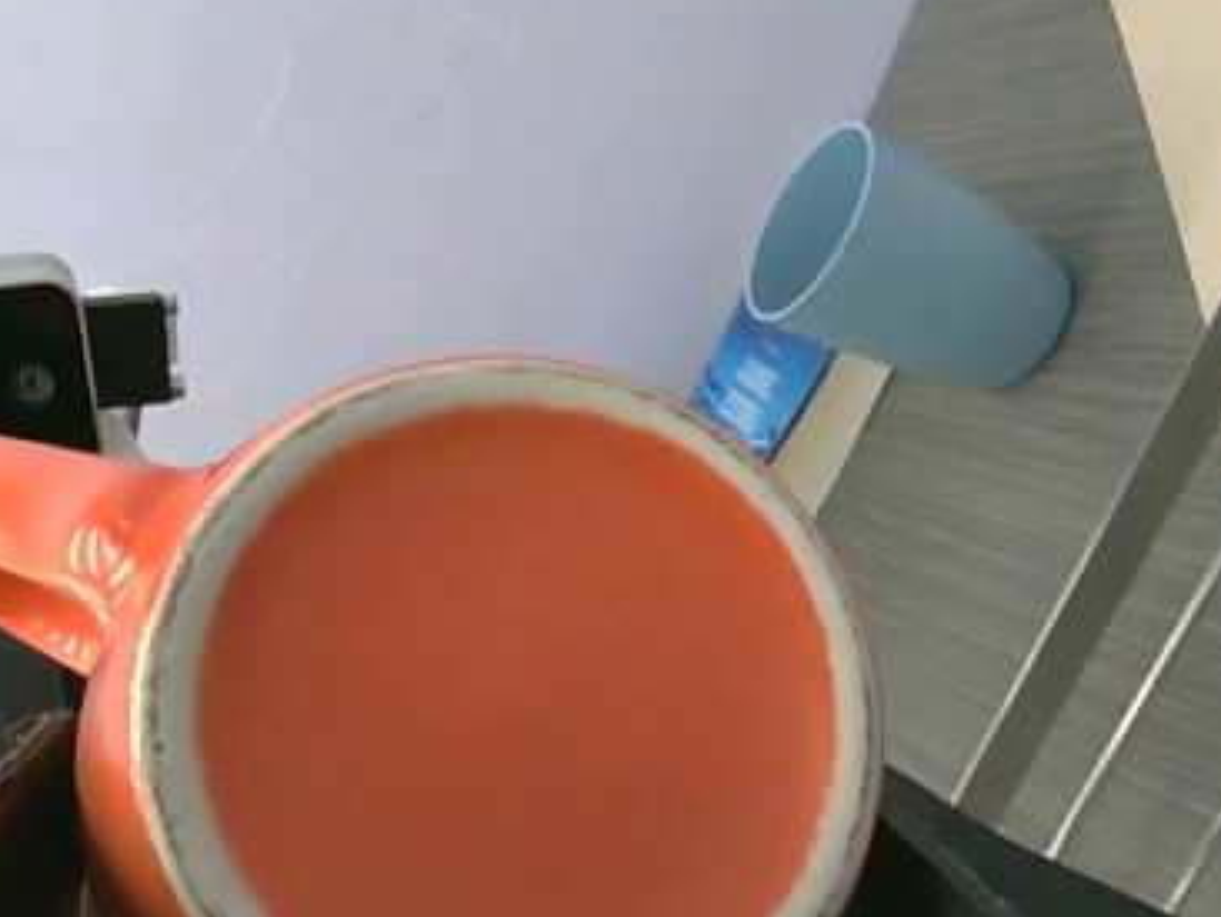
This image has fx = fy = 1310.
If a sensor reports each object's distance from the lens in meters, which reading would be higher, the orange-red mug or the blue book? the blue book
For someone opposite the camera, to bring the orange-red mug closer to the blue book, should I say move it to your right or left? left
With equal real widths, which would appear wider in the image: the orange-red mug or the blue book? the orange-red mug
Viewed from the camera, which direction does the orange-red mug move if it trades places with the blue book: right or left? right
